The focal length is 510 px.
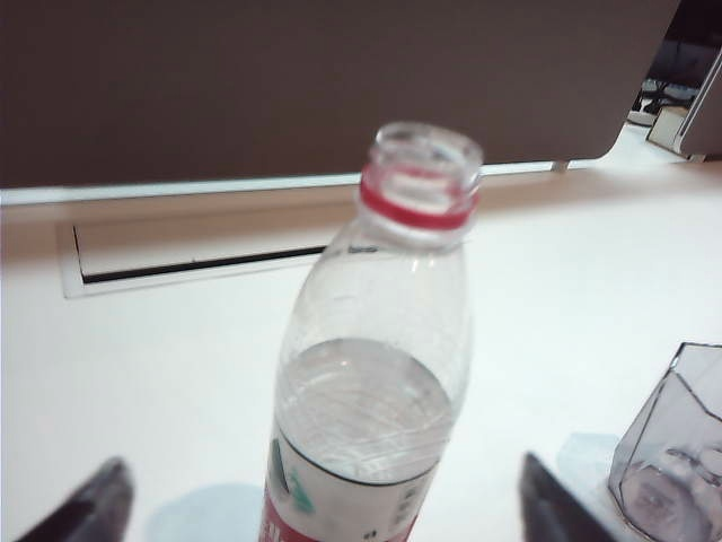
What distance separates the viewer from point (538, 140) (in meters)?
0.755

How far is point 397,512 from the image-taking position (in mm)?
171

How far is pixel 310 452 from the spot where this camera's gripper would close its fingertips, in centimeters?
6.7

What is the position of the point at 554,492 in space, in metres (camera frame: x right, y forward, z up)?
(0.030, 0.085, -0.036)

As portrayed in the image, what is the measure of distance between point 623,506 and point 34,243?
0.491m

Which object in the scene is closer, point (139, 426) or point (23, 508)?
point (23, 508)

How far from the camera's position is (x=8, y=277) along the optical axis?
1.317ft

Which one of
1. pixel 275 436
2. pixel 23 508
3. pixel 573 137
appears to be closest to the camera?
pixel 275 436

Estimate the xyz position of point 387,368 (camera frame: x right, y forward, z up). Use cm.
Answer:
(0.5, 14.7, -2.8)

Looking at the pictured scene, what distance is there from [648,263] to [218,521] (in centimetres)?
55.4

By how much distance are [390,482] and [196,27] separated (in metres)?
0.438

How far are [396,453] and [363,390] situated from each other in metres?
0.023

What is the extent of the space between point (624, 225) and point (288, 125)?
46.7cm

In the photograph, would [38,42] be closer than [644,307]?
Yes

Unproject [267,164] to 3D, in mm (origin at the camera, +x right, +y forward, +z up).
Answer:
(-116, 578, 122)

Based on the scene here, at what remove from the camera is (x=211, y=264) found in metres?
0.460

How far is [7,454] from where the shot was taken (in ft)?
0.923

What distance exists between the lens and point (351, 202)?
61.3 centimetres

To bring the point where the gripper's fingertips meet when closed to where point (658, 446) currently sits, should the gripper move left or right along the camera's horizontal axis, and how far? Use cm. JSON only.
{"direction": "right", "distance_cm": 16.9}

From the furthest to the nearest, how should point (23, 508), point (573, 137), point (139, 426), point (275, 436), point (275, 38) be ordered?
point (573, 137) > point (275, 38) > point (139, 426) > point (23, 508) > point (275, 436)

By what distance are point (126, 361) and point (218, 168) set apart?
0.872 ft

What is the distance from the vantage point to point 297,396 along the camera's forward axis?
0.515 ft

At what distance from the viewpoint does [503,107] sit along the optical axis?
682 mm

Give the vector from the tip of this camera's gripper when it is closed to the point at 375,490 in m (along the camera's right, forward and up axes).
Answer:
(0.011, 0.066, -0.030)

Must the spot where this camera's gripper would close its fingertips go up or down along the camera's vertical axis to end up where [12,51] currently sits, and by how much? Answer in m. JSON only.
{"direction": "up", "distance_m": 0.213}

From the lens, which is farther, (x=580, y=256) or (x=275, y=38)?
(x=580, y=256)

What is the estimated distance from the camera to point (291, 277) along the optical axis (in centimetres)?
46.6
